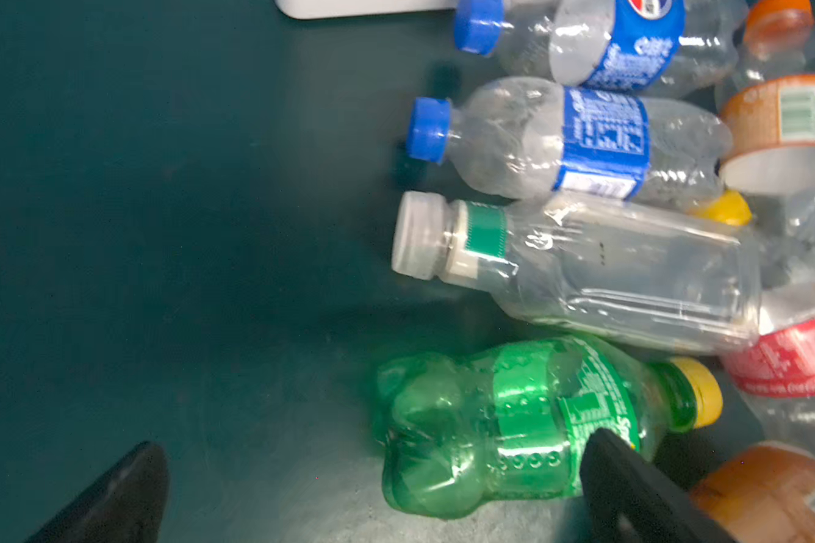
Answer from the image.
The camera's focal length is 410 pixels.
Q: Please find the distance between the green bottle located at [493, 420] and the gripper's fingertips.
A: 0.09 metres away.
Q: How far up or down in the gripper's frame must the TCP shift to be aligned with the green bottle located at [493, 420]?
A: It's 0.05 metres down in the gripper's frame.
